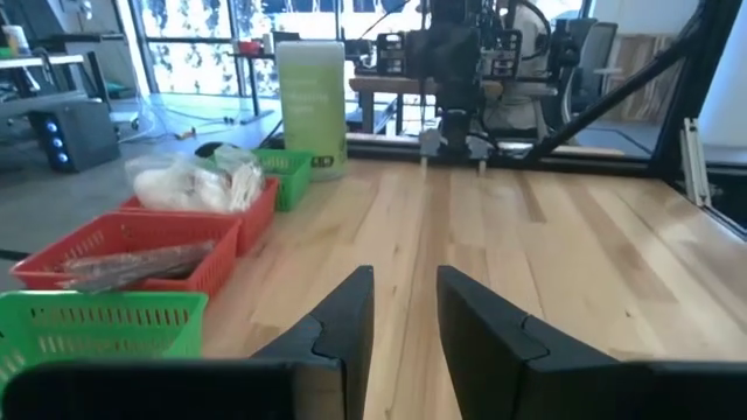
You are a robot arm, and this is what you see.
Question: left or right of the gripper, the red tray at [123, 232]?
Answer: Left.

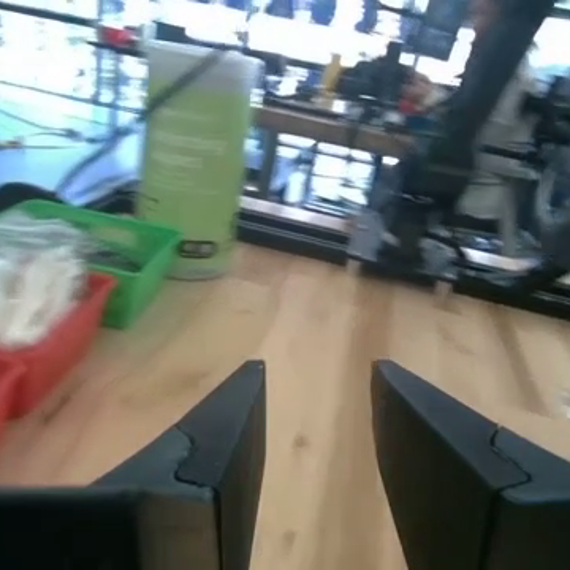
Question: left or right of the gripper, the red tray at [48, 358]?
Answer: Left.

